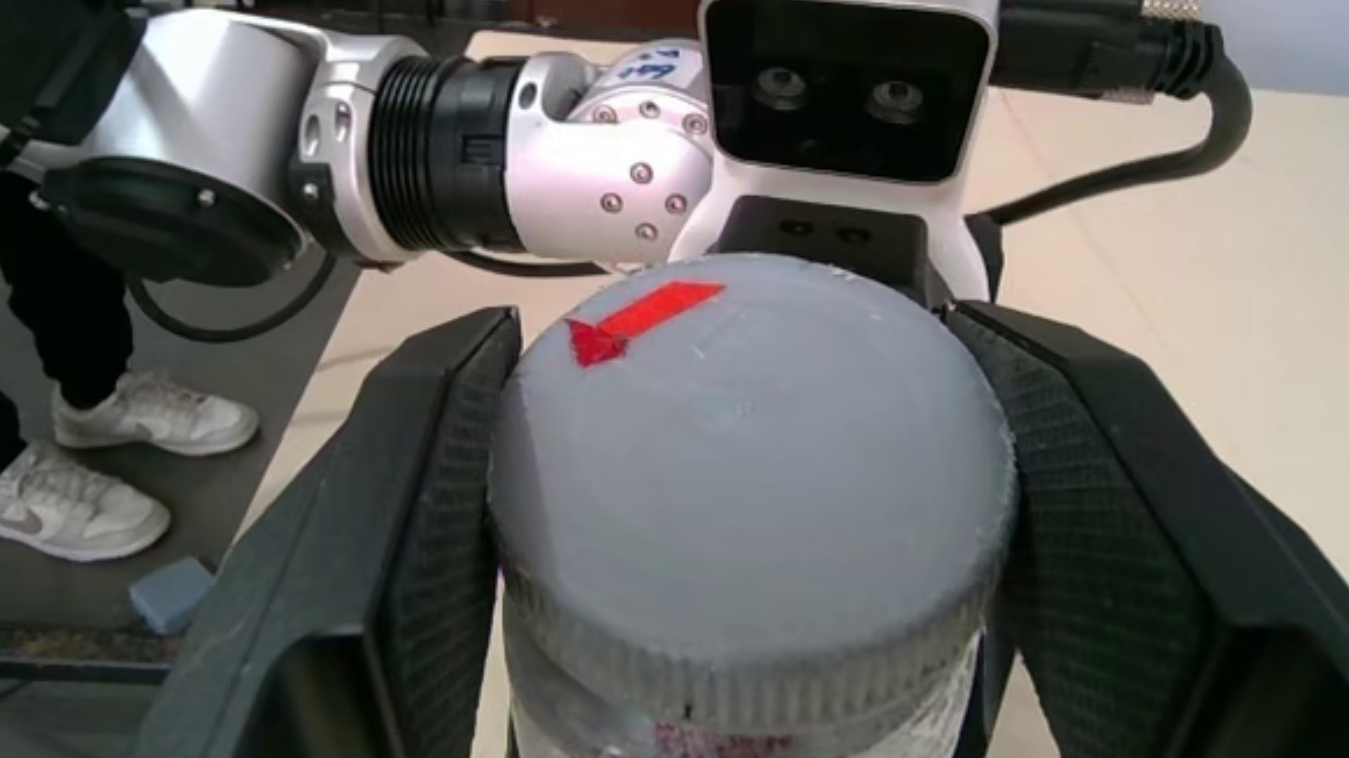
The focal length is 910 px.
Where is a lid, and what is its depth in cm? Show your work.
Pixel: (750, 473)
Edge pixels: (491, 494), (1012, 494)
Span in pixels = 1012 − 491 = 521 px
Actual span ≈ 4.5 cm
Distance = focal length × actual span / span in pixels = 910 × 4.5 / 521 = 7.9 cm
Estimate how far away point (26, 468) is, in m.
1.07
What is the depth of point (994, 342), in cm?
9.0
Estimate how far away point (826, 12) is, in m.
0.12
